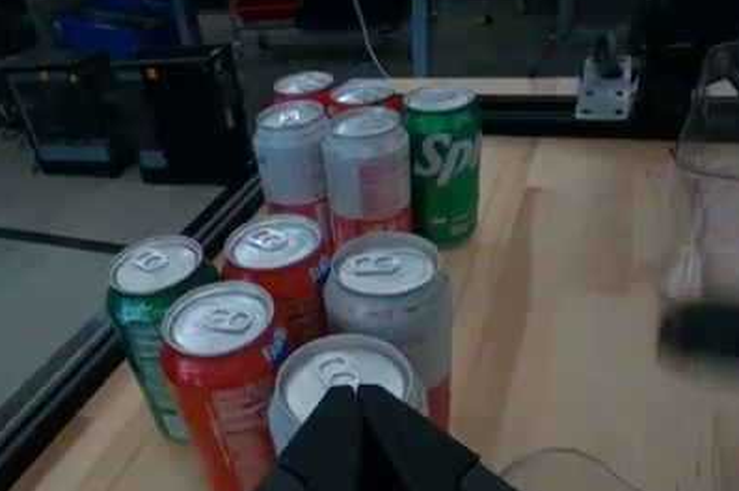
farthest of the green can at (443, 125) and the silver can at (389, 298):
The green can
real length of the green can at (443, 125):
128 mm
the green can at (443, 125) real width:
55 mm
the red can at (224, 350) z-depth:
270 mm
